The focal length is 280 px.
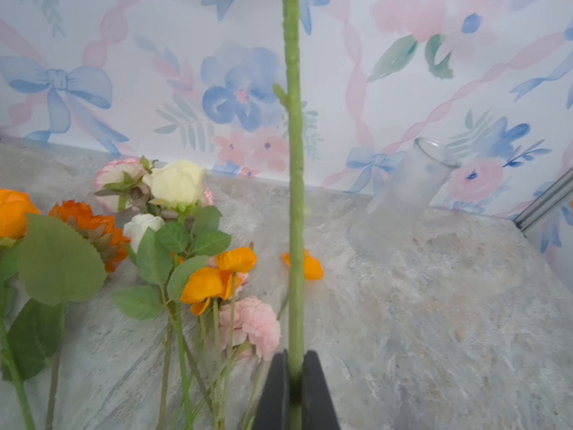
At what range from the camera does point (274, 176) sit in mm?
582

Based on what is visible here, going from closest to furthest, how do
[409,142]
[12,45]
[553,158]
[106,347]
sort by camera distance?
[106,347] < [12,45] < [409,142] < [553,158]

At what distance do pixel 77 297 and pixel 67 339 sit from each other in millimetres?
47

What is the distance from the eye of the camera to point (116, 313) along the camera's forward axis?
330 mm

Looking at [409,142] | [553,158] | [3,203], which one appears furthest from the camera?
[553,158]

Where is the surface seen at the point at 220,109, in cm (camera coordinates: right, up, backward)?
(-11.3, 16.9, -47.9)

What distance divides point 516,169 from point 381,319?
1.731 ft

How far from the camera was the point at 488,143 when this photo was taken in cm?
59.1

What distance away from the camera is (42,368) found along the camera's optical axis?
277 mm

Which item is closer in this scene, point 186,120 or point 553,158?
point 186,120

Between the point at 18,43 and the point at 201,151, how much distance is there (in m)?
0.273

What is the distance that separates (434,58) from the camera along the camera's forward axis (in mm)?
457

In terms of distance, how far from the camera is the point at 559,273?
27.22 inches

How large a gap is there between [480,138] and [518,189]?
235 mm

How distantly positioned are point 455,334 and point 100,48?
26.46 inches

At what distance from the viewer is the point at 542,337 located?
0.494 m

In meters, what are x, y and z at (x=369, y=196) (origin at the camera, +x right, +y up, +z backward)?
(0.191, 0.041, -0.636)

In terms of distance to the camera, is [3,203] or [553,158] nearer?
[3,203]

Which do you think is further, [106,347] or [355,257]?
[355,257]

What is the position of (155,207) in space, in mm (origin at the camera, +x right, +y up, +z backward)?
(-166, 9, -359)

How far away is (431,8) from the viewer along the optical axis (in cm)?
40.7

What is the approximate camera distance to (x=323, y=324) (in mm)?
392

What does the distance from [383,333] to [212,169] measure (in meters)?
0.404
